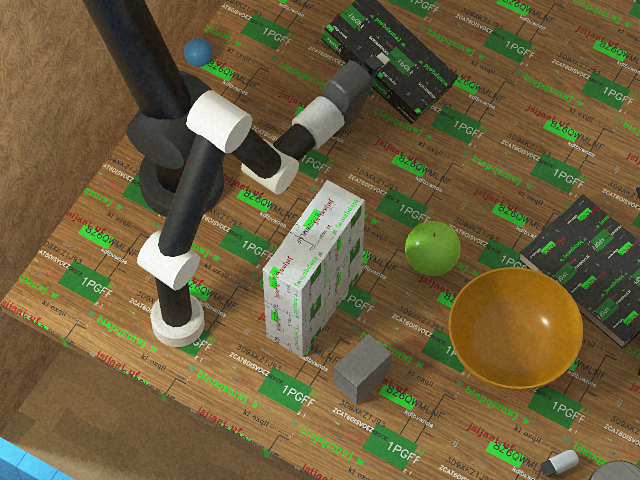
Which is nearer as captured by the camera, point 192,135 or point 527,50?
point 192,135

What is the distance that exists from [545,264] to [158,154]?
0.557 m

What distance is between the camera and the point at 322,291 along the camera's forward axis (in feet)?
7.988

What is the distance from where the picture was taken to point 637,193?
2639mm

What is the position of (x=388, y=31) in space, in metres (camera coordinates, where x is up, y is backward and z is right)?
(0.299, -2.639, 0.098)

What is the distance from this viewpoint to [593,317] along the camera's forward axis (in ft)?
8.303

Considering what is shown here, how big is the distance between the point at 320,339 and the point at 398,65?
0.411 m

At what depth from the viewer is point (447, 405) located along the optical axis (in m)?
2.483

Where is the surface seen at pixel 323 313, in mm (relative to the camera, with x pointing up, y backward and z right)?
(-100, -2499, 5)

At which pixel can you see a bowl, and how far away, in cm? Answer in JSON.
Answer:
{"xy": [515, 328], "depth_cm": 253.3}

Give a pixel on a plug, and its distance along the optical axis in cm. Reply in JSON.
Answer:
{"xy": [560, 463], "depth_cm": 242.6}

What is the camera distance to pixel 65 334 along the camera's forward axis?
2.533 meters

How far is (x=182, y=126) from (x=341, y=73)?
248 millimetres

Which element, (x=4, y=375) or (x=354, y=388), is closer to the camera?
(x=354, y=388)

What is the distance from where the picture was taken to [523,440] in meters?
2.459

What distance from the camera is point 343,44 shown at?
2619 mm

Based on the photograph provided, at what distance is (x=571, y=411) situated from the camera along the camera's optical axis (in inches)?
97.61

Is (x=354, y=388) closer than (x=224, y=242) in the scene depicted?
Yes

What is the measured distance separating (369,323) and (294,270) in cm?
22.8
